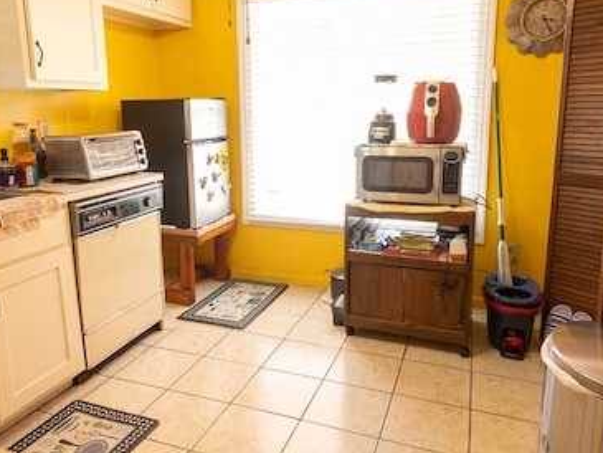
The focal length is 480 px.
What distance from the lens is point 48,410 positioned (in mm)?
2147

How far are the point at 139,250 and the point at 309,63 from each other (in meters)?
1.69

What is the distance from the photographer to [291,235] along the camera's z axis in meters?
3.59

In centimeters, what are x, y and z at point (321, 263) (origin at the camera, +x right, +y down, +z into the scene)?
(14, 26, 358)

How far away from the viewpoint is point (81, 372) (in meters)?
2.33

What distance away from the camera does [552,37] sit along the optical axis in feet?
9.00

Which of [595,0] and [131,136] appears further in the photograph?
[131,136]

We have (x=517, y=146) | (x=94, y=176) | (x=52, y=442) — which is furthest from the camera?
(x=517, y=146)

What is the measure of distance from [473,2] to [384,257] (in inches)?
63.6

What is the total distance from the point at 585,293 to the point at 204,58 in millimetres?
2791

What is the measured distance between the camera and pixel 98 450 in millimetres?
1906

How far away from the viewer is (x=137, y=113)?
3.06 m

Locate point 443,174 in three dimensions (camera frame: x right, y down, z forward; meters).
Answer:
(0.74, -0.28, 2.58)

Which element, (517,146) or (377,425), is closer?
(377,425)

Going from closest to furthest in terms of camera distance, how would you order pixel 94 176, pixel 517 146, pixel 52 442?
pixel 52 442 → pixel 94 176 → pixel 517 146

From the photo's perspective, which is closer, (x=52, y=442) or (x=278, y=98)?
(x=52, y=442)

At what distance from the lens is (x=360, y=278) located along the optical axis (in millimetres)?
2768

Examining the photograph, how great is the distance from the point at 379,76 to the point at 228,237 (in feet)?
5.52

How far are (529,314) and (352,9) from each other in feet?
6.90

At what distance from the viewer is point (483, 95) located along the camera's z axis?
117 inches

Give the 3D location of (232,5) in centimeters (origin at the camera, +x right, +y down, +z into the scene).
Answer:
(-50, -157, 332)

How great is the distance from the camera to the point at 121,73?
125 inches

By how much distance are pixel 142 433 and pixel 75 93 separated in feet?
6.53
